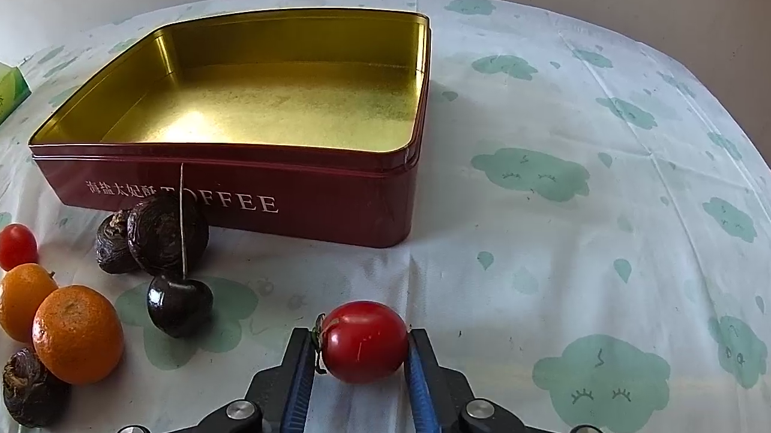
**Reading this image like a line of Arabic text, which would you reach first, the rough dark fruit near (151, 221) or the red tomato near (361, 337)?**
the red tomato

**If the rough dark fruit near (151, 221) and the red tomato near (361, 337) exchange spots in this image, where does the red tomato near (361, 337) sit relative to the rough dark fruit near (151, 221), right or left?**
left

**Would it be wrong to say the dark cherry near (178, 305) is in the left half of the picture?**
no

**Should the operator aim the camera further left or right to frame the dark cherry near (178, 305) in the middle?**
left

